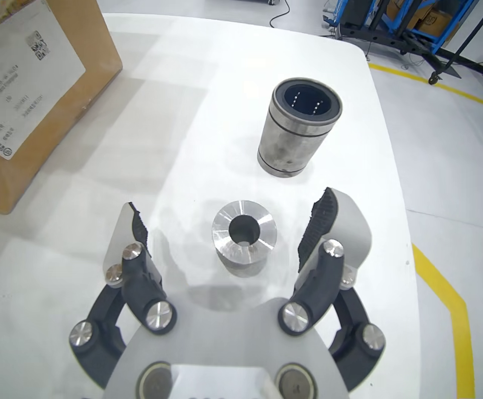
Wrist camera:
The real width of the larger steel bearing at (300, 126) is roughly 2 inches.
